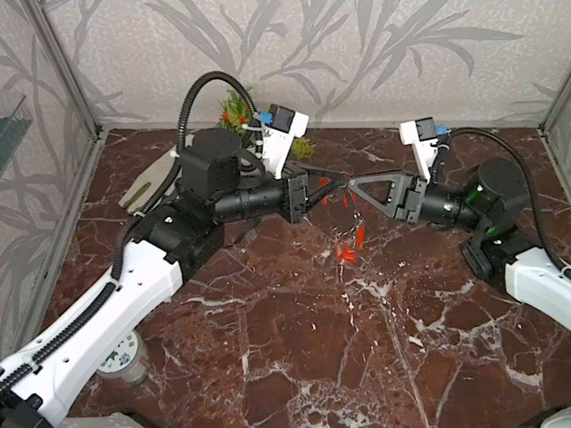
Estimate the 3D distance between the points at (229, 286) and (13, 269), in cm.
42.8
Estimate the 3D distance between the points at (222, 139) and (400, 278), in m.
0.57
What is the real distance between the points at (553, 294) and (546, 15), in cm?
74.1
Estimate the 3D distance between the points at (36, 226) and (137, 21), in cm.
49.8
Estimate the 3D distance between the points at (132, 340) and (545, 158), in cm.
102.6
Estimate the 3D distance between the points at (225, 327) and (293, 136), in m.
0.46
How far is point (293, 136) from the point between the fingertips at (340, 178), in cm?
10.5
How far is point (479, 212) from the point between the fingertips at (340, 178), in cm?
19.0
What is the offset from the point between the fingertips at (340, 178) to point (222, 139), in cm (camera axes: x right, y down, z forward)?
-14.7, -4.9, -11.8
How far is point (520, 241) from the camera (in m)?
0.63
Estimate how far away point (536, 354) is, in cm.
86.9
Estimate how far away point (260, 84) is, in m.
1.19
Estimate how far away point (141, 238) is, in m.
0.53
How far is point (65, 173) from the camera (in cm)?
116.5
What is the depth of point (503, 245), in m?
0.63
